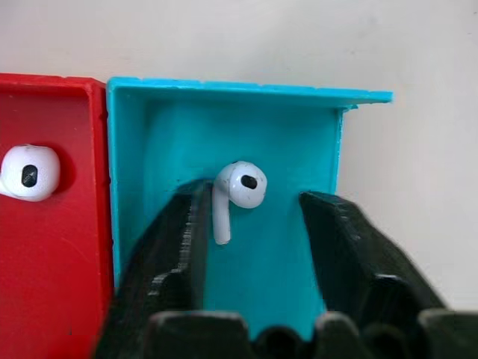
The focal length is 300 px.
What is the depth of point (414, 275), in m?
0.063
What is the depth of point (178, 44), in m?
0.106
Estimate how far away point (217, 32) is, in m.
0.107
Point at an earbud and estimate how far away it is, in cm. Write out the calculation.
Position in the image: (30, 167)
Opposite edges: (26, 200), (33, 145)
Span in pixels = √((33 − 26)² + (200 − 145)²) = 55 px
Physical span ≈ 1.8 cm
Distance = focal length × physical span / span in pixels = 300 × 1.8 / 55 = 9.8 cm
